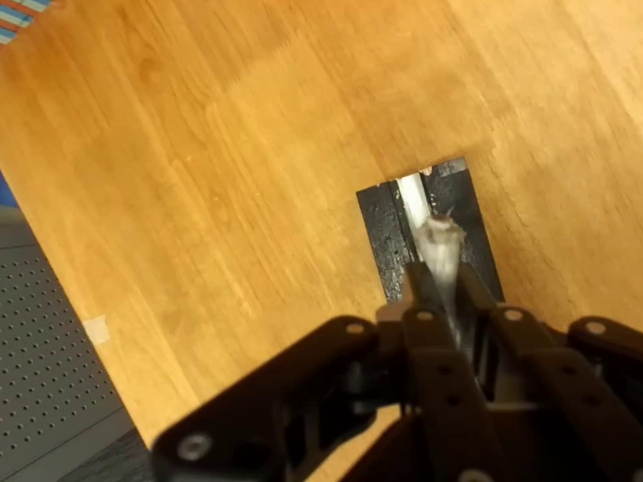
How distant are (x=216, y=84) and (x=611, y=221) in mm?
300

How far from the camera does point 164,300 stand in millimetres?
424

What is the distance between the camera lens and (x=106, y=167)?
42.9 cm

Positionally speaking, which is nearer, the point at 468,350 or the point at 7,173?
the point at 468,350

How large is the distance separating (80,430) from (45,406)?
0.281ft

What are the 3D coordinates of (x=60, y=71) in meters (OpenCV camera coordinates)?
(-0.220, -0.144, 0.433)

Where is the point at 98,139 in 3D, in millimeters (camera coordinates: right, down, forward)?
(-187, -86, 428)

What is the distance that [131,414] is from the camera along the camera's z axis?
0.45 m

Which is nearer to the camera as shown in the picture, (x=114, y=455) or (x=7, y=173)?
(x=7, y=173)

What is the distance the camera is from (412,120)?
0.34 m

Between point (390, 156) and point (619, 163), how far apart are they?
0.15 metres

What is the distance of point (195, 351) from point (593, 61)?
0.36 metres

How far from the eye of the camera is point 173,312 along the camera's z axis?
422mm

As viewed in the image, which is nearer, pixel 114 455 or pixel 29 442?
pixel 29 442

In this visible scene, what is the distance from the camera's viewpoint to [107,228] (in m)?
0.43

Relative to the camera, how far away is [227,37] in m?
0.38

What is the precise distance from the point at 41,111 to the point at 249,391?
17.24 inches

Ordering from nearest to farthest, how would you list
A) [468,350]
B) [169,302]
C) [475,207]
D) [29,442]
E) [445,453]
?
[445,453]
[468,350]
[475,207]
[169,302]
[29,442]

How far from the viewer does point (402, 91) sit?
0.34 metres

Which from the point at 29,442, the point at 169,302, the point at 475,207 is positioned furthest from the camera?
the point at 29,442

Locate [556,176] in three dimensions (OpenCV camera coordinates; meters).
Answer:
(0.154, -0.042, 0.313)

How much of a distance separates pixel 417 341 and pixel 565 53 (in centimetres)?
27.3

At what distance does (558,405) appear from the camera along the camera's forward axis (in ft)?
0.28
